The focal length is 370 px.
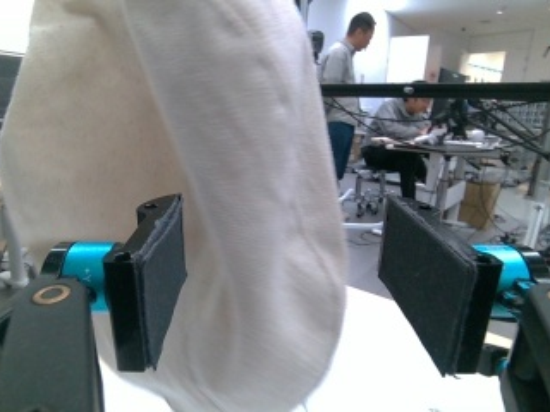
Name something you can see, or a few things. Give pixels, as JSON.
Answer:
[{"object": "bag", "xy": [176, 187]}]

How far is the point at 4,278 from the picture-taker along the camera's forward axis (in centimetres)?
177.5

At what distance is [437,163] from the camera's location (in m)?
2.556

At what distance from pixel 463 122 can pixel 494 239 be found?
163.3cm

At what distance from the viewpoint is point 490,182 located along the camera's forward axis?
333.3cm

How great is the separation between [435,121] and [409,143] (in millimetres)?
278

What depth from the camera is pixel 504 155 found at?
1.699 metres

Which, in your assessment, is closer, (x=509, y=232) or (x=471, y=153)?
(x=471, y=153)

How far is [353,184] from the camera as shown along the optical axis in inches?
154.01

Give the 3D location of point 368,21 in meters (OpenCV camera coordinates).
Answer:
(0.735, -1.465, 3.001)

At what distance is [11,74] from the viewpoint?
5.017 feet

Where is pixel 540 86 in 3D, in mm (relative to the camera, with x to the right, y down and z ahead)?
(626, -283, 925)

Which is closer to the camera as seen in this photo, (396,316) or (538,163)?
(396,316)

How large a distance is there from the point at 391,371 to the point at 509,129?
180.8 cm

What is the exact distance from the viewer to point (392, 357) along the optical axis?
45.9 centimetres

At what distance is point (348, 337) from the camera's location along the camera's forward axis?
49.6cm

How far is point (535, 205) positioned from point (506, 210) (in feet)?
6.138
